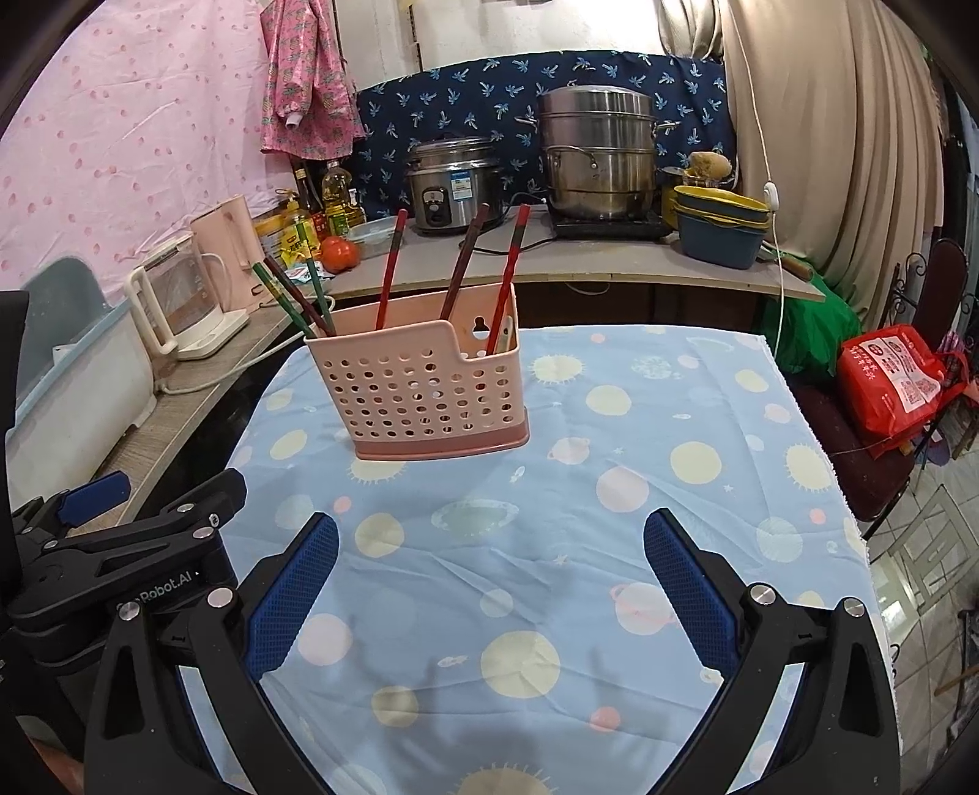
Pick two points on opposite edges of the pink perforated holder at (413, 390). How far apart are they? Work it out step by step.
Actual size ≈ 15.9 cm
Edges: (407, 297), (432, 458)
Size in the image = √((432 − 407)² + (458 − 297)²) = 163 px
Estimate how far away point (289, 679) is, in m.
0.207
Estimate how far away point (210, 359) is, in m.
0.515
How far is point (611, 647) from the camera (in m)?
0.213
